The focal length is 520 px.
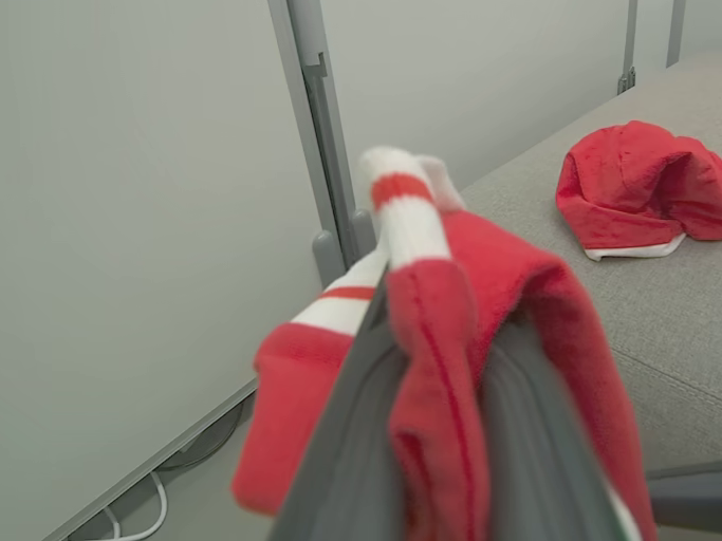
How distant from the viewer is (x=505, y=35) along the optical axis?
3.081 feet

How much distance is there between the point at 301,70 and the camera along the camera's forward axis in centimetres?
70.0

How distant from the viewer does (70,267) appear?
23.58 inches

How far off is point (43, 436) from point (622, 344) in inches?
24.25

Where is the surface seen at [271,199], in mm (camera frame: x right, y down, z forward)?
(-120, -100, 735)

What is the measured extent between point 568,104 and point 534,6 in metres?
0.305

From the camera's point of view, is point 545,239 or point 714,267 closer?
point 714,267

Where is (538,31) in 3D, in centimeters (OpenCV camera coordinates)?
(37.2, -50.9, 100.3)

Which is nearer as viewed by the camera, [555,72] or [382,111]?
[382,111]

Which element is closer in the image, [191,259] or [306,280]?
[191,259]

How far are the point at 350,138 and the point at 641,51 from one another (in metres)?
1.028

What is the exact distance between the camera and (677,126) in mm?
613

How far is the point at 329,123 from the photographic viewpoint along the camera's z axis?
753 mm

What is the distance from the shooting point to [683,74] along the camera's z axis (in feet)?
2.681

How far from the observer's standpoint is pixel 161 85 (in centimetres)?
58.8

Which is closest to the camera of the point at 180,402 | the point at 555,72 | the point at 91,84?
the point at 91,84

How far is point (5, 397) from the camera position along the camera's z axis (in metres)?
0.603

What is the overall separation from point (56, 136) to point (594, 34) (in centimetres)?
115.7

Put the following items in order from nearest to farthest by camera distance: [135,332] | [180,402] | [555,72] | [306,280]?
[135,332] → [180,402] → [306,280] → [555,72]

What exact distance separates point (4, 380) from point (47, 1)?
37.8 centimetres

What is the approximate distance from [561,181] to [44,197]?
0.516 m

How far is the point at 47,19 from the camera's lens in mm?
502

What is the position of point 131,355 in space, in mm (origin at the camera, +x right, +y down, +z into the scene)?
(-267, 98, 680)
